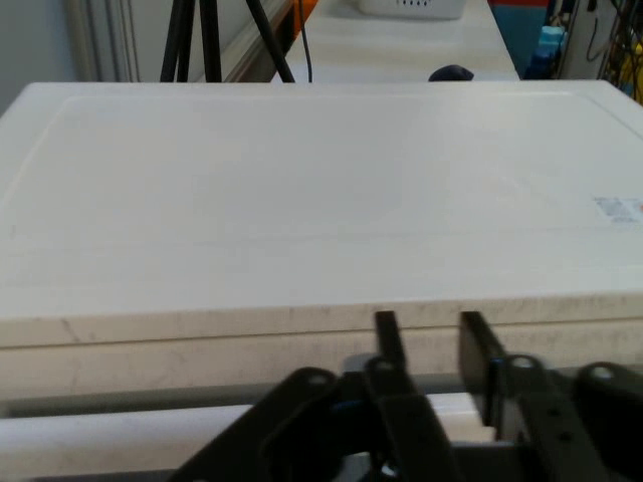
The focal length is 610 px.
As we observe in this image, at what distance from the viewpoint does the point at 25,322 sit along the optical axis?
0.873 feet

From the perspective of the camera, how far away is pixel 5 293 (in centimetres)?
27.8

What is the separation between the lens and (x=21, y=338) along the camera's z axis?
0.271 metres

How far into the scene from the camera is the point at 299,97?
518 millimetres

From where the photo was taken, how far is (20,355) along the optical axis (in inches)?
10.84

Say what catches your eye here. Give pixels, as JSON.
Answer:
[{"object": "pale bar", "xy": [122, 446]}]

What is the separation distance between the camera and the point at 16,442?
24.3cm

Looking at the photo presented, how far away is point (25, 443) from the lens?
0.799ft
